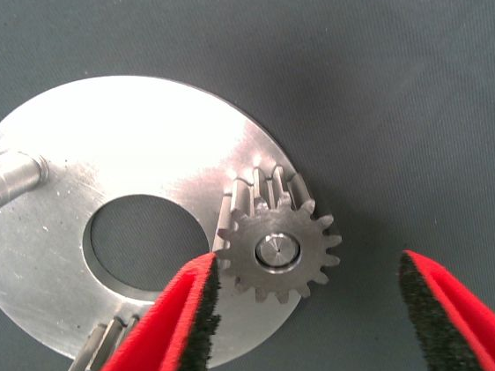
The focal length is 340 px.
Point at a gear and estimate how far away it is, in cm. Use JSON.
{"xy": [272, 246], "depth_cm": 10.8}
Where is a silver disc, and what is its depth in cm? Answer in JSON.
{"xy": [114, 137], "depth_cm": 12.1}
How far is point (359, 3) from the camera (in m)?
0.12
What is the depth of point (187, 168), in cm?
12.7
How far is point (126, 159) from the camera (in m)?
0.12
